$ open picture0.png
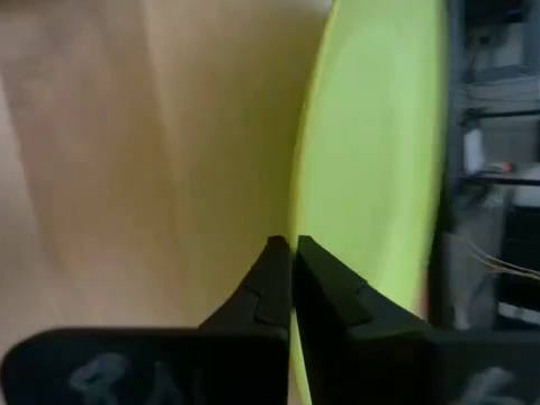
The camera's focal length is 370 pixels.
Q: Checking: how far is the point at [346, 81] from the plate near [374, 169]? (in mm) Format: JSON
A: {"value_mm": 52}
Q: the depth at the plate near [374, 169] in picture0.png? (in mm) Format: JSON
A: {"value_mm": 189}
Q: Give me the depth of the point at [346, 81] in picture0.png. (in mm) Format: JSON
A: {"value_mm": 156}
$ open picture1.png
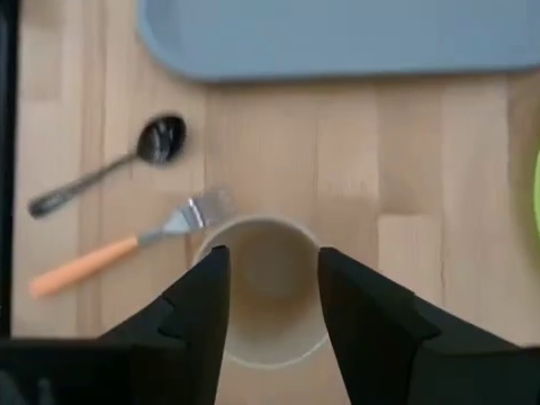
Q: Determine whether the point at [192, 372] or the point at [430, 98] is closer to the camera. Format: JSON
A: {"value": "point at [192, 372]"}
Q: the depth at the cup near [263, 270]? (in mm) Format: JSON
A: {"value_mm": 269}
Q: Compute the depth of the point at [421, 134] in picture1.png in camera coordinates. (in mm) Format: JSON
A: {"value_mm": 291}
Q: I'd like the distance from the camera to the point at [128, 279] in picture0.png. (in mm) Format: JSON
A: {"value_mm": 126}
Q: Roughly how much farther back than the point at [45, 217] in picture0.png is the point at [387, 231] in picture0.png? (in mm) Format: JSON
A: {"value_mm": 102}
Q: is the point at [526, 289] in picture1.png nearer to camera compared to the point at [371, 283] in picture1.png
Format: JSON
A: {"value": false}
